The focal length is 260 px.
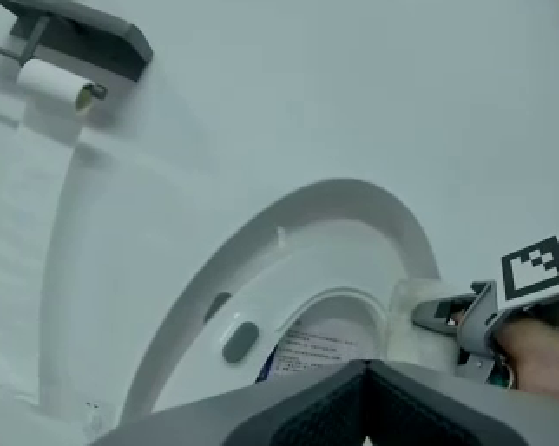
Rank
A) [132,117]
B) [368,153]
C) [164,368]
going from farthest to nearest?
[368,153], [132,117], [164,368]

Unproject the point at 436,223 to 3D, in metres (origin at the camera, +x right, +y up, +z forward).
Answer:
(0.331, 0.003, 0.487)

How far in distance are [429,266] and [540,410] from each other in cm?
30.4

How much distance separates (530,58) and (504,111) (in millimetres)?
248

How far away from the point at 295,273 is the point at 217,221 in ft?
0.654

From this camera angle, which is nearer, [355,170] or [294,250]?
[294,250]

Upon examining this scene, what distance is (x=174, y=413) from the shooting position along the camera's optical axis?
0.070 meters

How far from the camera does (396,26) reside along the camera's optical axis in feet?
1.322

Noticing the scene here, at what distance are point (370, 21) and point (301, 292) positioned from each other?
0.483m

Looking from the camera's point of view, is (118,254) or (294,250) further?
(118,254)

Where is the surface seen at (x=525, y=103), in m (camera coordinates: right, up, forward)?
(0.645, 0.356, 0.478)

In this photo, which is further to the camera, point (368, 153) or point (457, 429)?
point (368, 153)

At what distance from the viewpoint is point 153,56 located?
0.365 metres

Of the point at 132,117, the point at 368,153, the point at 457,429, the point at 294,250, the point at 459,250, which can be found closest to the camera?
the point at 457,429

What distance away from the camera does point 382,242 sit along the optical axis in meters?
0.327

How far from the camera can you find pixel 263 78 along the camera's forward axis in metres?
0.395

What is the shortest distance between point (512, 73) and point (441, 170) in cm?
39.2

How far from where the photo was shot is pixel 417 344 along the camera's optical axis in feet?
0.747

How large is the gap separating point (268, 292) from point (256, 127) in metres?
0.269

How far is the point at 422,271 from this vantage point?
0.321 meters

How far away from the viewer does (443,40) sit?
0.419 metres

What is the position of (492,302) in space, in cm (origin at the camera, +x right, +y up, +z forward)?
(15.2, -6.0, 14.3)

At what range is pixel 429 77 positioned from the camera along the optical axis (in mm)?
430
